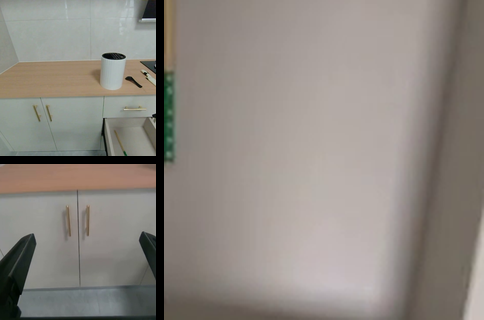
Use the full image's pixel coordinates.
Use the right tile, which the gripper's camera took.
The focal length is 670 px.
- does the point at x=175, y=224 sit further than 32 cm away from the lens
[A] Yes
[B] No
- [A] Yes
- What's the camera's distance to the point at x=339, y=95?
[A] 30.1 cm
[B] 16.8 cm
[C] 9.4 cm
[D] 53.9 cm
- [D] 53.9 cm
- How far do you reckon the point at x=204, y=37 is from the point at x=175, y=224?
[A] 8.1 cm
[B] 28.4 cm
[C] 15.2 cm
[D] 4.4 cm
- [C] 15.2 cm
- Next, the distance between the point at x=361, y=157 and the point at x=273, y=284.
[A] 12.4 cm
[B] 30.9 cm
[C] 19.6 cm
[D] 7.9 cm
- [A] 12.4 cm
